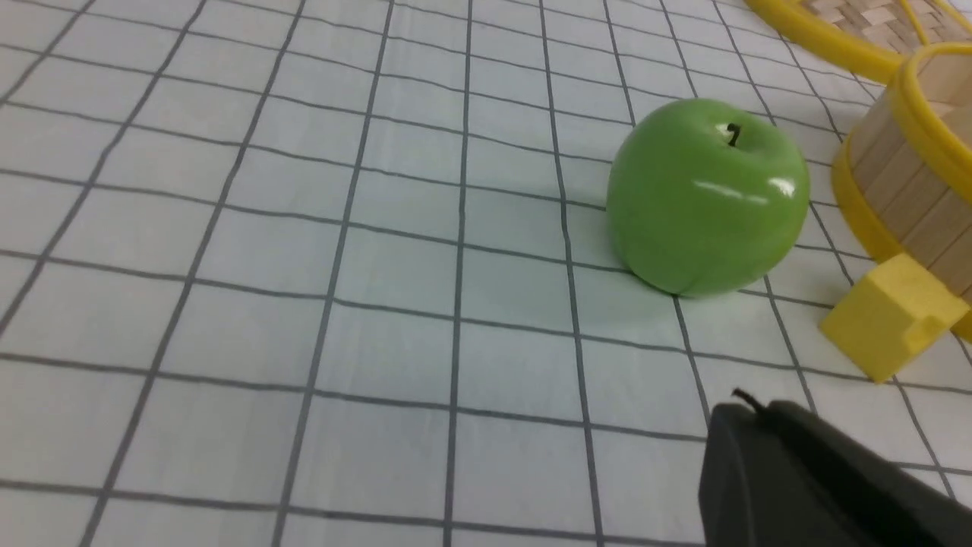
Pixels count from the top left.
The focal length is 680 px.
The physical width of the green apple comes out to eight centimetres.
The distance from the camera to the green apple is twenty-five centimetres.
